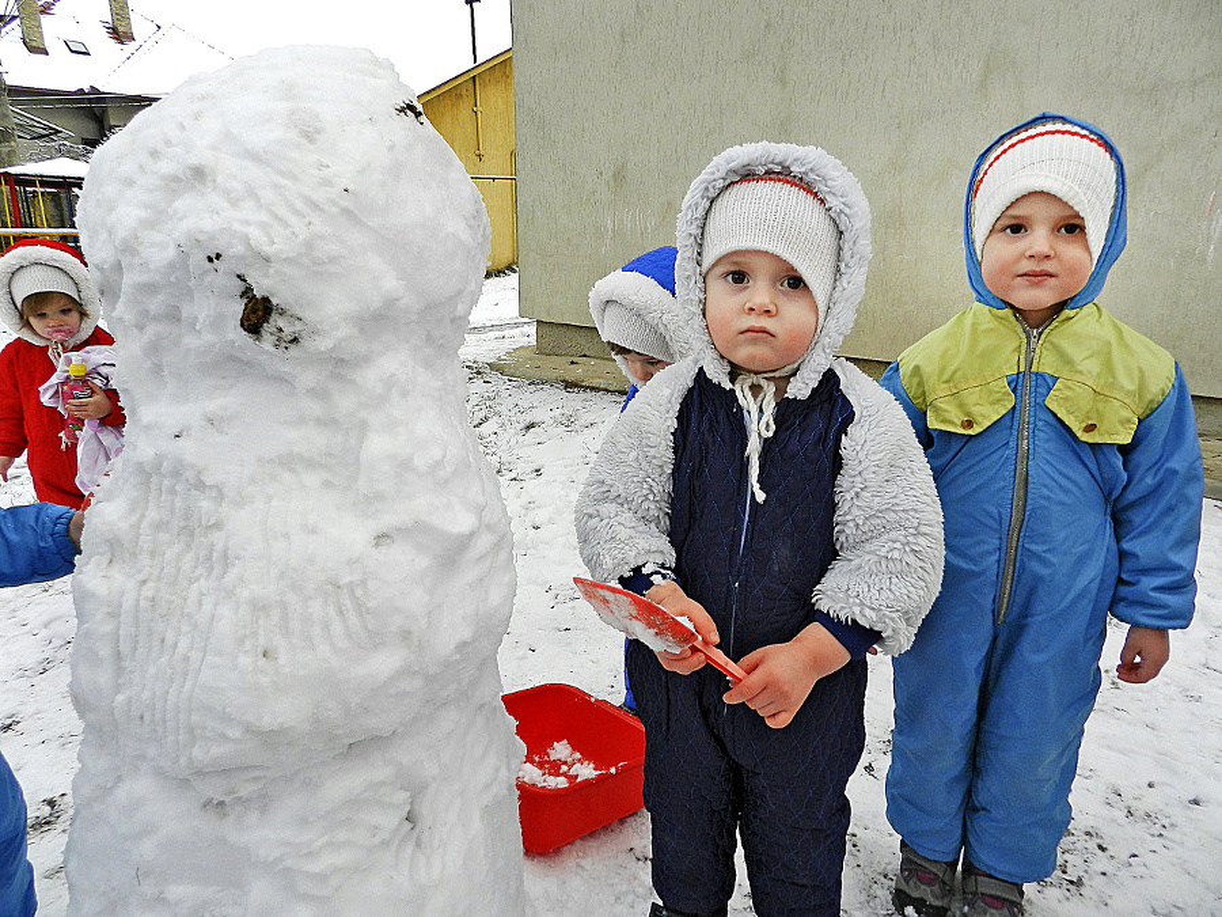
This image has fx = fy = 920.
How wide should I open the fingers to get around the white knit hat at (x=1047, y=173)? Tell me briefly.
About 17.2 centimetres across.
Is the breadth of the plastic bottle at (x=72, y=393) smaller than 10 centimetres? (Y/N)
Y
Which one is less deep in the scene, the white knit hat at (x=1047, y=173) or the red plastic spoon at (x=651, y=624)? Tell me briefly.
The red plastic spoon is the nearer one.
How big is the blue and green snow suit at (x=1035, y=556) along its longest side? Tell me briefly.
Roughly 90.2 centimetres.
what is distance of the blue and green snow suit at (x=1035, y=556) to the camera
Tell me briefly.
Approximately 109.8 centimetres.
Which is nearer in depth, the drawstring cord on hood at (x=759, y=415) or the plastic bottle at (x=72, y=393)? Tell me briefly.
The drawstring cord on hood is nearer the lens.
